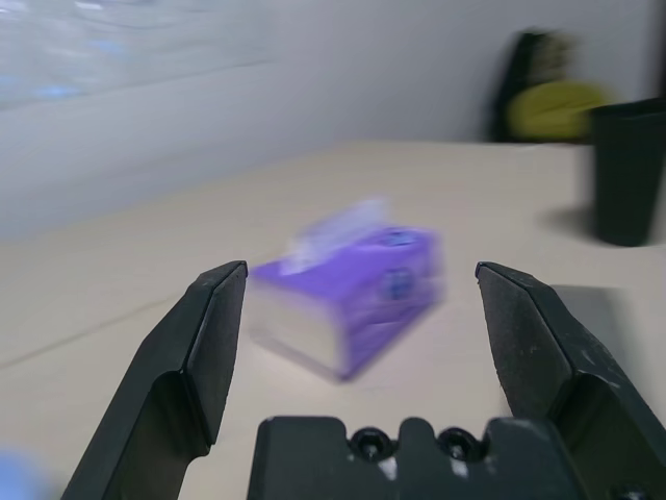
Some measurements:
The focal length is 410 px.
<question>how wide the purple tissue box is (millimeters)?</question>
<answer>Approximately 79mm</answer>
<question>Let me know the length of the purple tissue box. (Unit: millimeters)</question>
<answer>Approximately 153mm</answer>
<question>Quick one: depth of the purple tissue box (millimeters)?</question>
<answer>Approximately 251mm</answer>
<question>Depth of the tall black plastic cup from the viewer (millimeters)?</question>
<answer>Approximately 327mm</answer>
